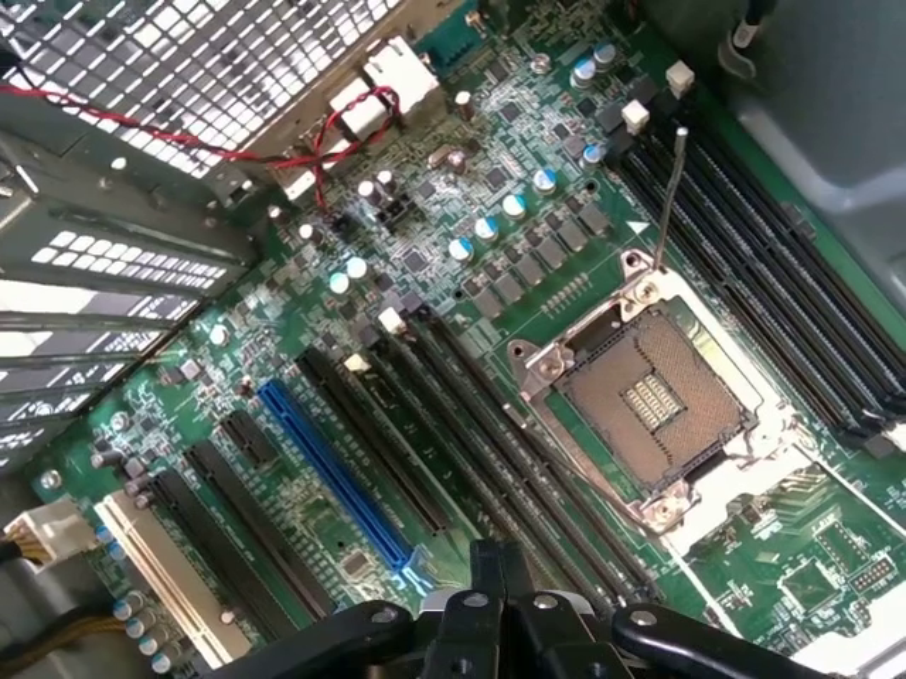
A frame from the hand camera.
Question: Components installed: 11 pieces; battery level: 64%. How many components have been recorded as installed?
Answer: The record states that 11 pieces have been installed.

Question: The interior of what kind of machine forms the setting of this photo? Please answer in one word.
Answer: Computer

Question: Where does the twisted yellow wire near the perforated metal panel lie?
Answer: The twisted wire near the perforated metal panel is red and black, not yellow.

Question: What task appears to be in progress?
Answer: Installing or removing hardware components

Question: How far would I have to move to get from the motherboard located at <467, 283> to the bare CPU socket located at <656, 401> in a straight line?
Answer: The distance is about 3.4 inches.

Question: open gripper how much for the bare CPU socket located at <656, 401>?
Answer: Around 1.9 inches, I'd say.

